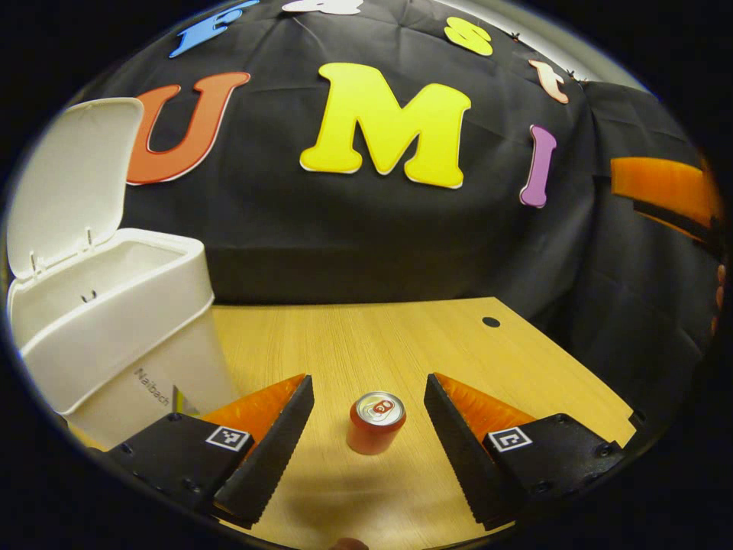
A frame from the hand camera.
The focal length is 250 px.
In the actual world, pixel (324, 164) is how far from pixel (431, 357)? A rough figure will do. 18 inches.
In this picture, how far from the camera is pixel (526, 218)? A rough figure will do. 22 inches.
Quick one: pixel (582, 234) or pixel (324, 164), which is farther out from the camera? Pixel (582, 234).
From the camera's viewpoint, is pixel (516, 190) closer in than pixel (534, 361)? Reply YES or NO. NO.
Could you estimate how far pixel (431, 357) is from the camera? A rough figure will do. 18 inches.
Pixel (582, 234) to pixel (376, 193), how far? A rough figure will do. 27 inches.
